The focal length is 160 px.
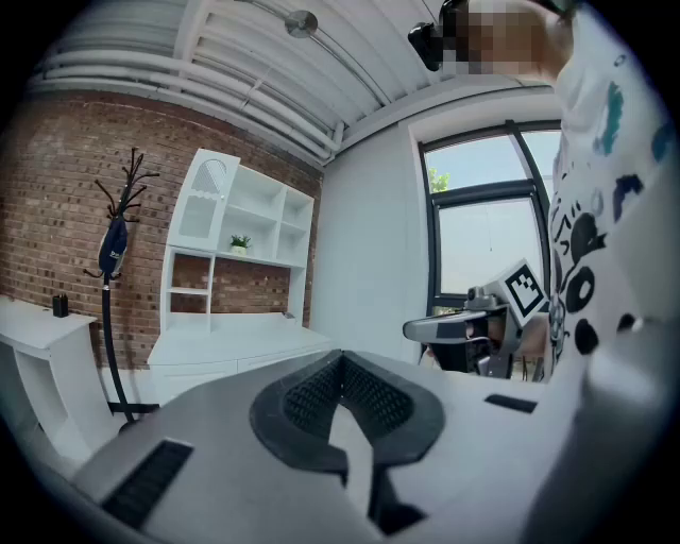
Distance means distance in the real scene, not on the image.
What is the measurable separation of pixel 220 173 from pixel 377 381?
1.305 meters

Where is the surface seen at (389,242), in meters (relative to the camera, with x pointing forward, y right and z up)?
(1.208, 0.389, 0.224)

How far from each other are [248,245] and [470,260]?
173.3 centimetres

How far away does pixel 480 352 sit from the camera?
0.165m

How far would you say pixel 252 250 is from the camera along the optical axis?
1234mm

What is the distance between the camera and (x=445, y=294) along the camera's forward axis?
1096 mm

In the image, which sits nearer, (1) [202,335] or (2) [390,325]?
(1) [202,335]

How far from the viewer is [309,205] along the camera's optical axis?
141.9 centimetres

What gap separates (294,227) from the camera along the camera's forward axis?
1.296 meters

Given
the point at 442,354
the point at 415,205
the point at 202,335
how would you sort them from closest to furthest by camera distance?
the point at 442,354, the point at 202,335, the point at 415,205

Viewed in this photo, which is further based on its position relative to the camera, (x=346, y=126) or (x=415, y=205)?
(x=346, y=126)

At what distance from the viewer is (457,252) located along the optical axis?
1.097 meters

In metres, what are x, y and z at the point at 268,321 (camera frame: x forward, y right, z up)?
(1.285, -0.613, -0.431)

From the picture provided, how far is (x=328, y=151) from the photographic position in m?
1.539

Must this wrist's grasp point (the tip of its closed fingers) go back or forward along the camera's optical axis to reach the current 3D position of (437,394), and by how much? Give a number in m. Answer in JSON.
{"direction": "back", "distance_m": 0.064}

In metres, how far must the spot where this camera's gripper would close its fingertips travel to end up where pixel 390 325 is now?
1.133

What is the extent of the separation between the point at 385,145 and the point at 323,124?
80.8 cm

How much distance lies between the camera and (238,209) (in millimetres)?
957

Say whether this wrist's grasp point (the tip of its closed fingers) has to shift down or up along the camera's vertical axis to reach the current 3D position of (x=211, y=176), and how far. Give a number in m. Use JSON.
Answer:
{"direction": "up", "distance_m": 0.665}

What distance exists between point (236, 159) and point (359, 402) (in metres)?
1.395

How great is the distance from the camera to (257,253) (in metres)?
1.265

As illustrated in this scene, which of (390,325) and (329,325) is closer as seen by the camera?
(390,325)

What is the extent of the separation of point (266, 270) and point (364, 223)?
0.990m

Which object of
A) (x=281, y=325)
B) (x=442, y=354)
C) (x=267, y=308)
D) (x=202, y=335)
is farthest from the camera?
(x=267, y=308)

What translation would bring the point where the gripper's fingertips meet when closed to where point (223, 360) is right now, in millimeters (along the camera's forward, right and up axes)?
(466, -530, -350)

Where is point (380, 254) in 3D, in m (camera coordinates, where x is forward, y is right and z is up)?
(1.245, 0.329, 0.135)

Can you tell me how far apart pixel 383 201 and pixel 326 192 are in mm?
818
